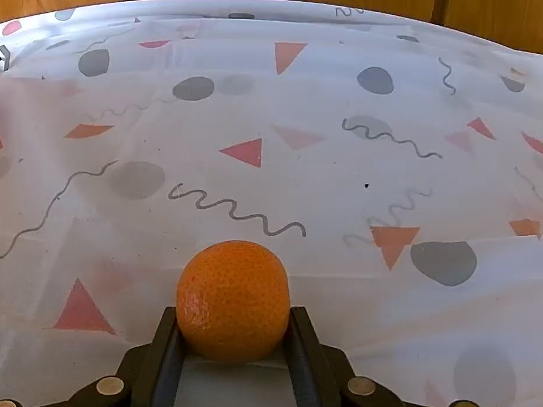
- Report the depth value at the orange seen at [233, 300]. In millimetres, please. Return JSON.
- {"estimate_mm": 99}
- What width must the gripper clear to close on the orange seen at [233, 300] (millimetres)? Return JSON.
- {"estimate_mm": 34}
